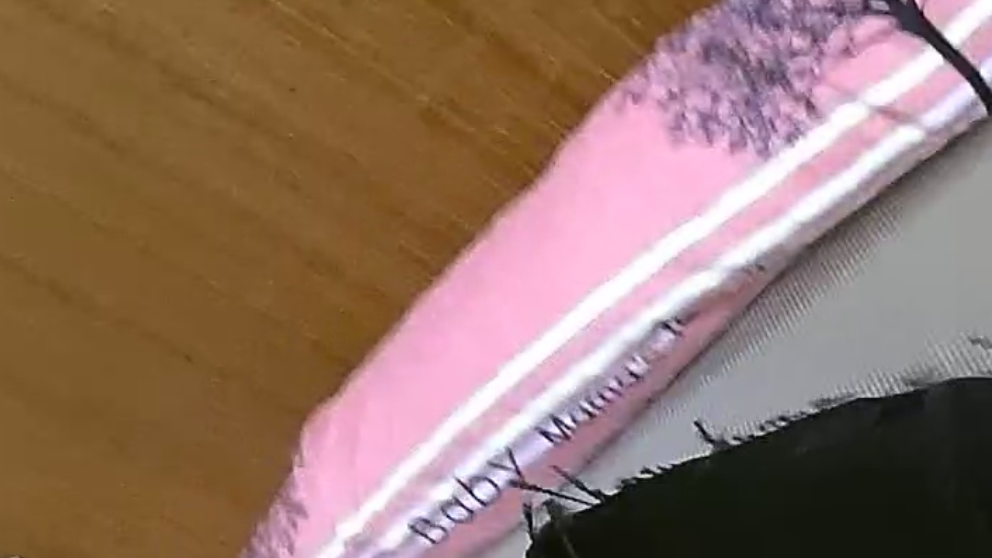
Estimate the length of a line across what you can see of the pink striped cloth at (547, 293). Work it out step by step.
Real size ≈ 13.3 cm
Opposite edges: (489, 226), (644, 404)
Apparent size = √((644 - 489)² + (404 - 226)²) = 236 px
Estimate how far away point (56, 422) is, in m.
0.712
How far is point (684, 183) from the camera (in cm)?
40.1
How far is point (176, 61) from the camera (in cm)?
48.6
